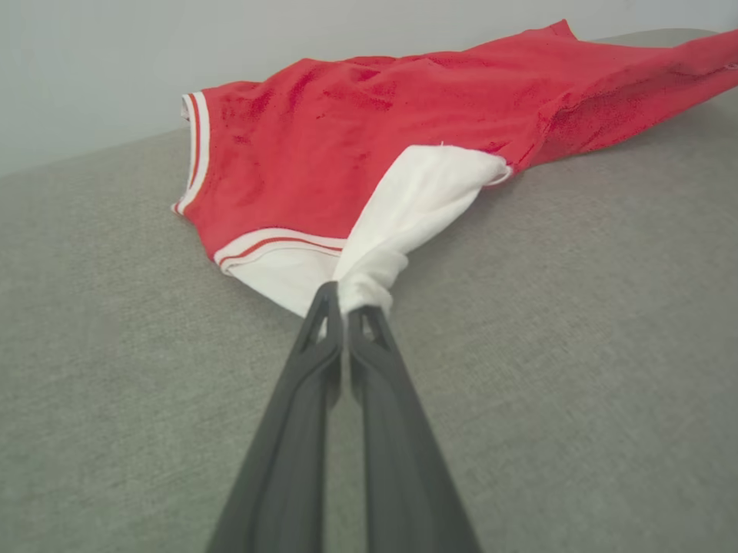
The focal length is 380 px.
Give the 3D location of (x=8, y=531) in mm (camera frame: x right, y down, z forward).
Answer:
(-137, 98, 134)

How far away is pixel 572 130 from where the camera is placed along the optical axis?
10.37 inches

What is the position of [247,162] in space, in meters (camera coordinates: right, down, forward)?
(-0.087, -0.082, 0.265)

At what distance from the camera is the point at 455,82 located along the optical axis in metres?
0.309

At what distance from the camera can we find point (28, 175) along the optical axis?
0.956 ft

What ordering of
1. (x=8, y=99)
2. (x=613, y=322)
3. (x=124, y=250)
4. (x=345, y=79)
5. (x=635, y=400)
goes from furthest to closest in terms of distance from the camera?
1. (x=8, y=99)
2. (x=345, y=79)
3. (x=124, y=250)
4. (x=613, y=322)
5. (x=635, y=400)

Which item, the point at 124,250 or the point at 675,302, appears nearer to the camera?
the point at 675,302

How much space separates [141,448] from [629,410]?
0.207 metres

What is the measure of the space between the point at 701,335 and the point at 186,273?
27.0 centimetres

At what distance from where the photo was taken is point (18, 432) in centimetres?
15.6

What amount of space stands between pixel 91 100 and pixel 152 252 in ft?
1.141

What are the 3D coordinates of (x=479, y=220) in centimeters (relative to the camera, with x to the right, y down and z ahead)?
(6.7, -3.5, 22.7)

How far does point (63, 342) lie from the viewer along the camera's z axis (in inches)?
7.18

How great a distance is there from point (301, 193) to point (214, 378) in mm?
124

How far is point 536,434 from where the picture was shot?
15.6cm

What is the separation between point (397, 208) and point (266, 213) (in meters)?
0.101

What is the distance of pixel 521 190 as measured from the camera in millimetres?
244

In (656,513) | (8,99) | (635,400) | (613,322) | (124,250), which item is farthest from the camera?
(8,99)

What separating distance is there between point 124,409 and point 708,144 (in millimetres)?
419

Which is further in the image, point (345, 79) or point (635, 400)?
point (345, 79)

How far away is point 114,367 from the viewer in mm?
173

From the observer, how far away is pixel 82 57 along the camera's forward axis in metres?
0.392

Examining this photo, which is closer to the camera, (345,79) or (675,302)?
(675,302)
